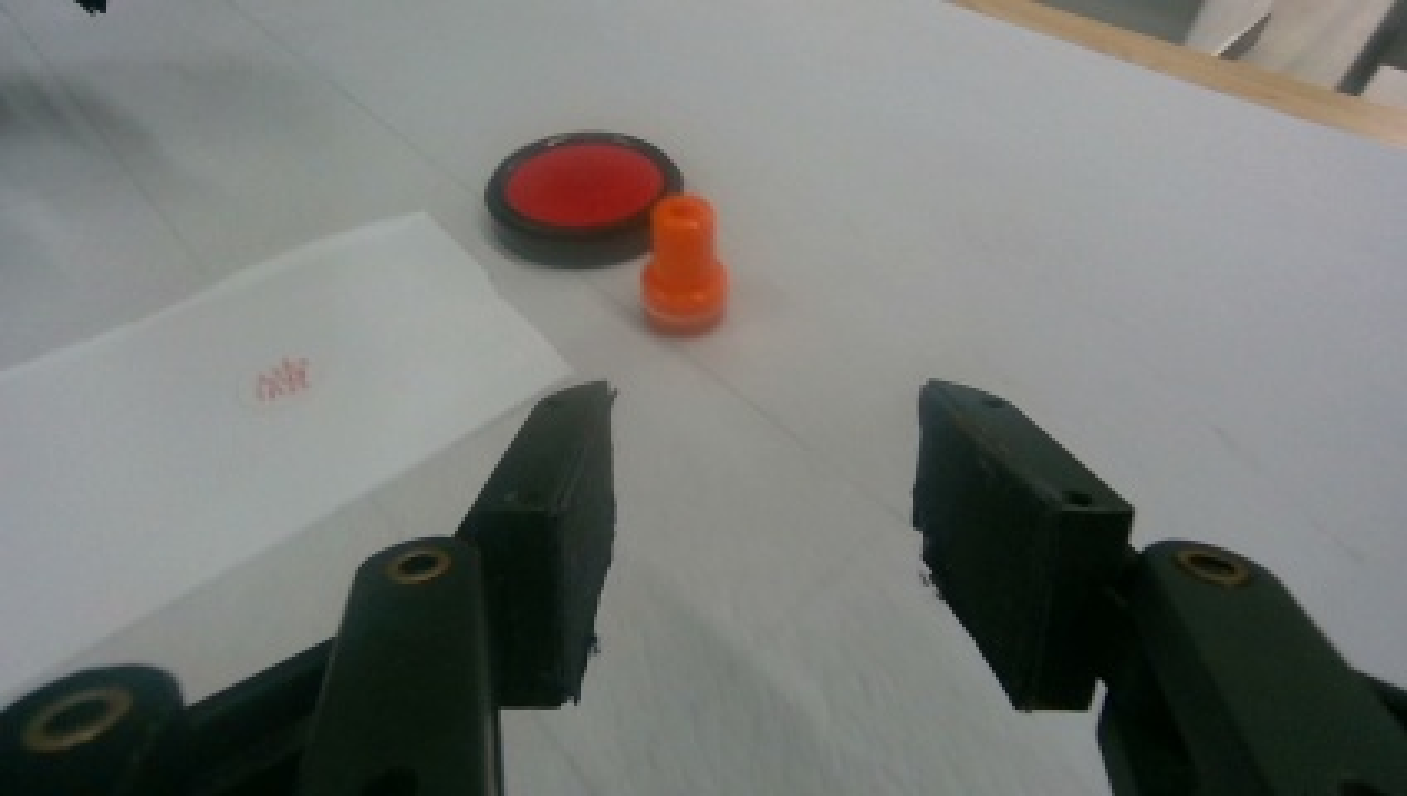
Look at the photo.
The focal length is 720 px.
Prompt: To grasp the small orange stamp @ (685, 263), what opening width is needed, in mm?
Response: 21 mm

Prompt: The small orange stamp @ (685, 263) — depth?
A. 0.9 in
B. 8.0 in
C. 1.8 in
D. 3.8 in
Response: B

